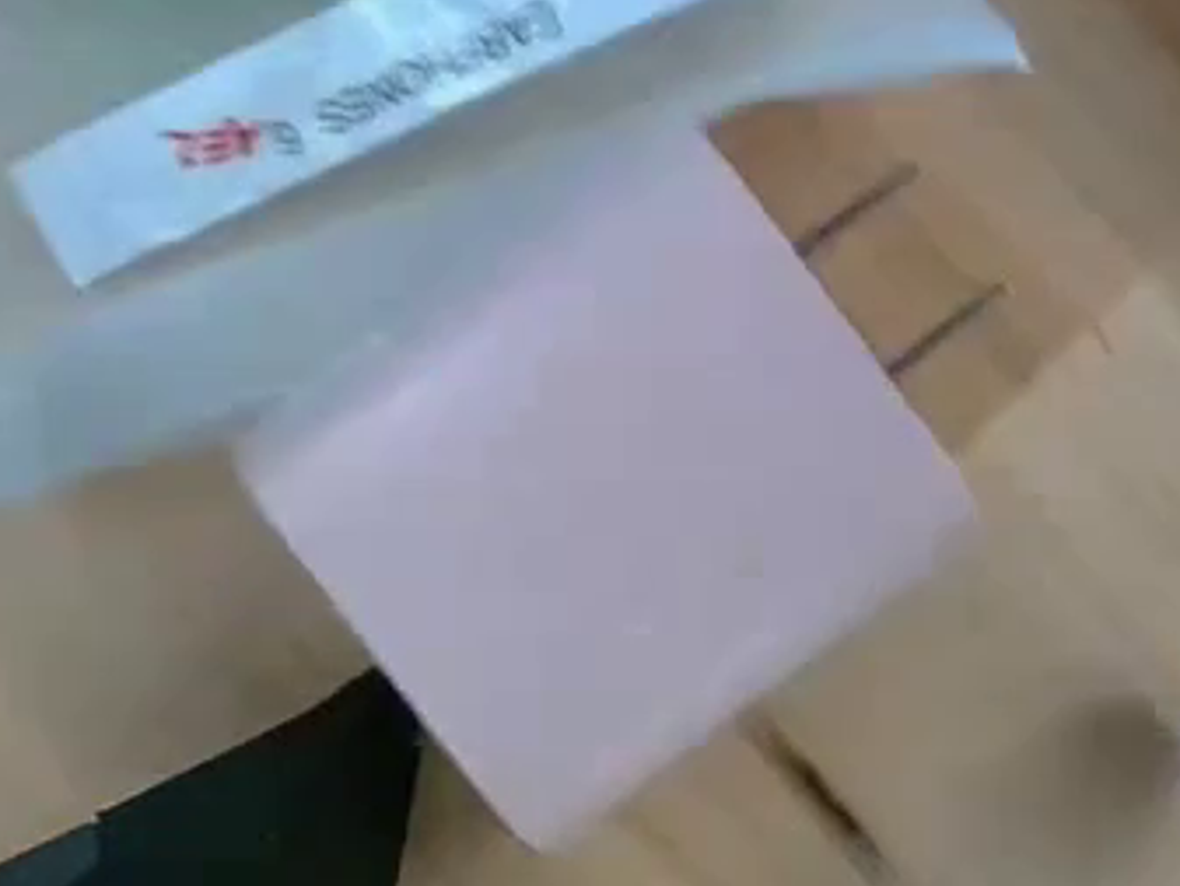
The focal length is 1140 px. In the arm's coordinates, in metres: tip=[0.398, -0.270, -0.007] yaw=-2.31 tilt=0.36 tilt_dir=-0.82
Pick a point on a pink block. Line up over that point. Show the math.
Pink block: at (611, 478)
Going straight down, the gripper lands at: (815, 731)
Error right in the image ~ -0.019 m
Error up in the image ~ 0.024 m
Image right, in the arm's axes = (cos(yaw), sin(yaw)) = (cos(-2.31), sin(-2.31)) = (-0.674, -0.739)
Image up, in the arm's axes = (-sin(yaw), cos(yaw)) = (0.739, -0.674)
Move = error right * image right + error up * image up = -0.019 * (-0.674, -0.739) + 0.024 * (0.739, -0.674) = (0.031, -0.002) m
Goal = tip + move = (0.398, -0.270) + (0.031, -0.002) = (0.429, -0.272) m
Length of the move = sqrt(0.031**2 + (-0.002)**2) = 0.031 m
Lined up before moving (within 0.02 m)? 0.031 >= 0.02, so no
